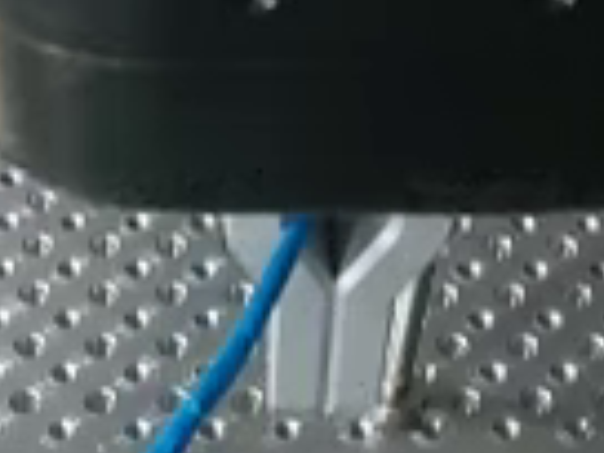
1. So how far away from us is pixel x=28, y=242 in this picture?
1: 22.4 centimeters 2: 6.9 centimeters 3: 12.4 centimeters 4: 40.2 centimeters
4
2. So how far away from us is pixel x=561, y=326 in this picture?
1: 81.1 centimeters 2: 39.4 centimeters
2
3. So how far away from us is pixel x=495, y=441 in this picture?
1: 351.8 centimeters 2: 164.7 centimeters 3: 36.1 centimeters 4: 77.2 centimeters
3
4. So how far away from us is pixel x=450, y=370 in this picture?
1: 79.5 centimeters 2: 37.8 centimeters
2
5. So how far away from us is pixel x=441, y=317 in this picture?
1: 39.3 centimeters 2: 9.4 centimeters 3: 15.2 centimeters 4: 24.4 centimeters
1
6. So how far away from us is pixel x=77, y=406 in this picture?
1: 22.6 centimeters 2: 89.1 centimeters 3: 56.4 centimeters 4: 35.7 centimeters
4
7. What depth would a depth sensor at the camera report for pixel x=55, y=348?
1: 22.6 centimeters 2: 8.4 centimeters 3: 37.1 centimeters 4: 13.8 centimeters
3
8. What's the as-the-crow-flies distance from pixel x=55, y=348 to pixel x=77, y=406?
2.2 centimeters
